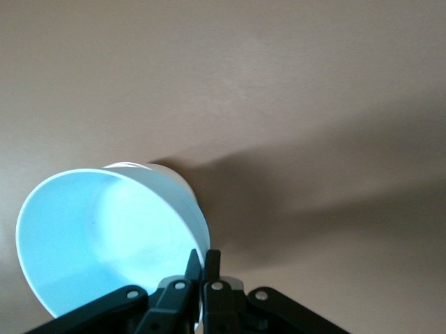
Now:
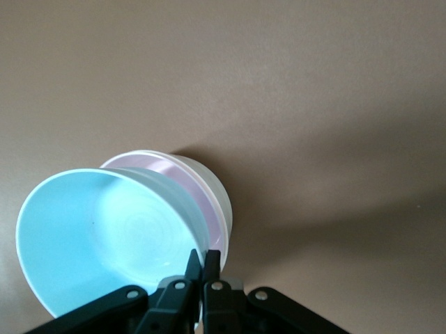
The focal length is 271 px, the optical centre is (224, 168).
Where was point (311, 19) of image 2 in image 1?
[261, 69]
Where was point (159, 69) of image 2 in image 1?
[143, 93]
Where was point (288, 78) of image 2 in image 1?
[243, 112]
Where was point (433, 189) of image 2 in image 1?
[342, 205]
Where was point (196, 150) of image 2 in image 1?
[171, 161]
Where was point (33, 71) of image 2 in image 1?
[37, 82]
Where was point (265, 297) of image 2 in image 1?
on the gripper
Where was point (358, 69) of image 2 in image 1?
[293, 111]
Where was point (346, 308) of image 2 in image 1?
[280, 290]
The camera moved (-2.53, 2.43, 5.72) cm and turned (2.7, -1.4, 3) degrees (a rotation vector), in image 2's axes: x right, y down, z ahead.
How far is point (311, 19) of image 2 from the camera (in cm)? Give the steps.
Same point in image 1: (261, 69)
Lens distortion: small
With the camera's turn undone = (261, 69) rotated by (-2.7, 1.4, -3) degrees = (262, 81)
Disparity in y = 81 - 19 = 62 px
Pixels from centre = 81 - 168 = -87 px
Depth = (focal length * move down - pixels from centre * move ahead) / disparity = (271 * 2.43 - (-87) * 5.72) / 62 = (658.53 - (-497.64)) / 62 = 1156.17 / 62 = 18.6 cm
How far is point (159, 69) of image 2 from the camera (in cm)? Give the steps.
Same point in image 1: (143, 93)
Lens distortion: small
With the camera's turn undone = (143, 93) rotated by (-2.7, 1.4, -3) degrees = (148, 111)
Disparity in y = 111 - 69 = 42 px
Pixels from centre = 111 - 168 = -57 px
Depth = (focal length * move down - pixels from centre * move ahead) / disparity = (271 * 2.43 - (-57) * 5.72) / 42 = (658.53 - (-326.04)) / 42 = 984.57 / 42 = 23.4 cm
